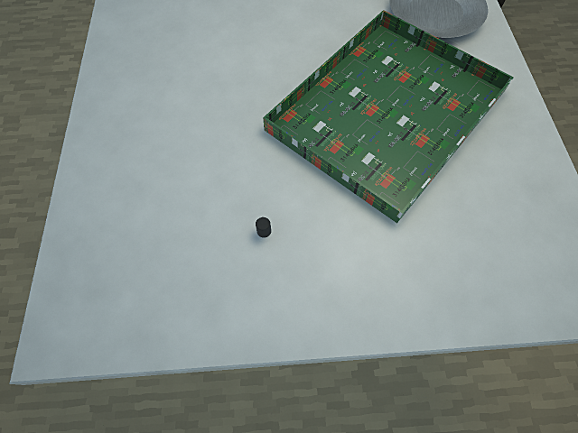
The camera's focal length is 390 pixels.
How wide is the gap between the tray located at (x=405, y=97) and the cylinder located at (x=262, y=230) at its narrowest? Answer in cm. About 11.5 cm
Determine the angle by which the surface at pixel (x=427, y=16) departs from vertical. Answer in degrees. About 90°
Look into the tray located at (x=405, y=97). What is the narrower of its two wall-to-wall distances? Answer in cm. About 23.6 cm
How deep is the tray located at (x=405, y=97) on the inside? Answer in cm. About 2.7 cm
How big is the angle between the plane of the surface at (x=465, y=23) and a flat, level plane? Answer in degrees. About 21°
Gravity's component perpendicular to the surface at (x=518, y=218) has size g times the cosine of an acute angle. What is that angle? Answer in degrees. About 0°
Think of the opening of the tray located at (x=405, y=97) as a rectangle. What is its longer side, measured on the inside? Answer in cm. About 30.1 cm
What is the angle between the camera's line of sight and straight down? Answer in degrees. About 26°
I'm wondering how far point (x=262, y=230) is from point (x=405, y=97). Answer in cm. About 32.4 cm
